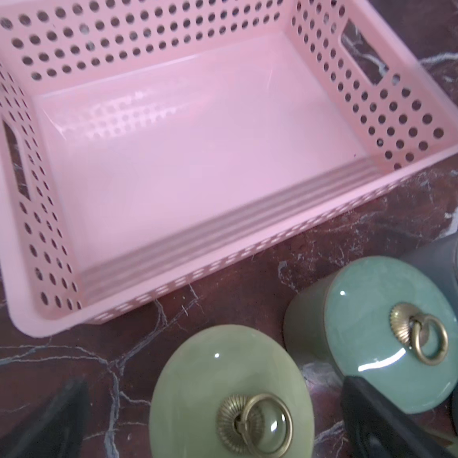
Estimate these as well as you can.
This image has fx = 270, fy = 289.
Q1. By how much should the gripper move forward to bring its tips level with the basket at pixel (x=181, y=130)? Tell me briefly.
A1. About 23.9 centimeters.

Q2. Could you estimate how far the tea canister at pixel (x=232, y=408) is from the fingertips of the gripper? Answer in a sentence.
A2. The tea canister at pixel (x=232, y=408) is 2.0 centimeters away.

Q3. What move in the plane at right angles to the fingers makes the tool tip face the basket head-on? Tell me briefly.
A3. About 3.4 centimeters to the left and 5.5 centimeters up.

